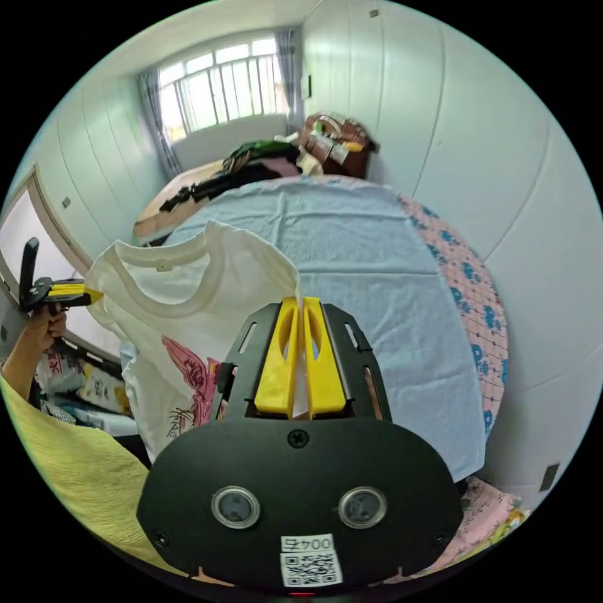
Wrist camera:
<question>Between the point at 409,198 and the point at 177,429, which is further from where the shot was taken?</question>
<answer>Of the point at 177,429 and the point at 409,198, the more distant from the viewpoint is the point at 409,198.</answer>
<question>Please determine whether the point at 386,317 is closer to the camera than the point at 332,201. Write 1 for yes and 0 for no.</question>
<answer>1</answer>
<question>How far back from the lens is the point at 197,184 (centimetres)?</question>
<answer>In camera coordinates, the point at 197,184 has a depth of 138.3 cm.</answer>
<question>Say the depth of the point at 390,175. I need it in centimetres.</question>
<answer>From the look of it, the point at 390,175 is 84.5 cm from the camera.</answer>
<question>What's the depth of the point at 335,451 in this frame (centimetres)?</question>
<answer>From the look of it, the point at 335,451 is 4.1 cm from the camera.</answer>
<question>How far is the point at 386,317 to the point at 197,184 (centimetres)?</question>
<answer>The point at 386,317 and the point at 197,184 are 209.5 cm apart.</answer>
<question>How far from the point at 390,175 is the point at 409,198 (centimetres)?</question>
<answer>Taking depth into account, the point at 409,198 and the point at 390,175 are 36.7 cm apart.</answer>
